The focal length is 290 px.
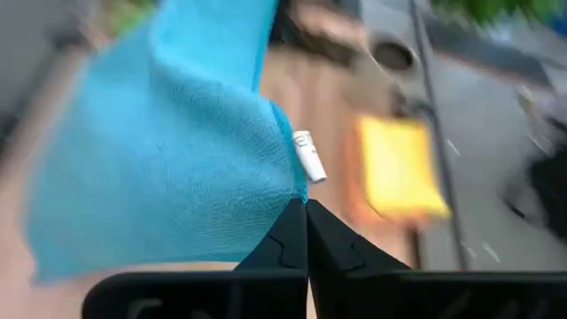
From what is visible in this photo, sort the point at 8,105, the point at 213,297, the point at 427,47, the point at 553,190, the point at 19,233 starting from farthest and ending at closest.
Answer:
the point at 427,47 > the point at 553,190 > the point at 8,105 > the point at 19,233 > the point at 213,297

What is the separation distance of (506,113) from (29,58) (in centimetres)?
120.6

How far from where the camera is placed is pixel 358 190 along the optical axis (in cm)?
57.2

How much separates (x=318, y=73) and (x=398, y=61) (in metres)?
0.191

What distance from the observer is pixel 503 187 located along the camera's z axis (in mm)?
723

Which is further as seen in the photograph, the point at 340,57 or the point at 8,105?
the point at 340,57

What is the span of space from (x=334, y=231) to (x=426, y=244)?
60.4cm

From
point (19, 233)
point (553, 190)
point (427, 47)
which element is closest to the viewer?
point (19, 233)

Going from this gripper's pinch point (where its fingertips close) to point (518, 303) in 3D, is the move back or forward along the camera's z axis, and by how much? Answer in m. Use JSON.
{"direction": "back", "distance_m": 0.073}

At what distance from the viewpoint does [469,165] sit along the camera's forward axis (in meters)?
0.728

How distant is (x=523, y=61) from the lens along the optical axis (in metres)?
1.029

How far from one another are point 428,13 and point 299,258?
119.9cm

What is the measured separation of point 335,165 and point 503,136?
1.836 feet

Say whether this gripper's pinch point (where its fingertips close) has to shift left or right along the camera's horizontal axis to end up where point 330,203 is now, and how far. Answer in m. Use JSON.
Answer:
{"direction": "right", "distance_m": 0.086}

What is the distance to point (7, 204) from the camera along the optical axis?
42.1cm

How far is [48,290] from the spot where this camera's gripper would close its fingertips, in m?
0.466

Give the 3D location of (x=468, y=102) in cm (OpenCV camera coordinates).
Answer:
(55.0, -17.4, 84.4)

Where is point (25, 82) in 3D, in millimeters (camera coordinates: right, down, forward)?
(-460, -139, 506)

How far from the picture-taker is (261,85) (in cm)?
66.1

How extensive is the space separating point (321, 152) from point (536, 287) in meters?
0.595

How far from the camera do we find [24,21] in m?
0.557

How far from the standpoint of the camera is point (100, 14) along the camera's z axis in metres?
0.615

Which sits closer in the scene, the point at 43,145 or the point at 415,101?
the point at 43,145

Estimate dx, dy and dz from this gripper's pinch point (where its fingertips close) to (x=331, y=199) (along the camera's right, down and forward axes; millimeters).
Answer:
(88, 61, 474)

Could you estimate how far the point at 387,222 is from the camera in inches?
22.89

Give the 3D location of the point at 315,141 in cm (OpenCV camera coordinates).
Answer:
(7.2, -4.3, 63.7)

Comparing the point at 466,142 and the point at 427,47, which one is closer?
the point at 466,142
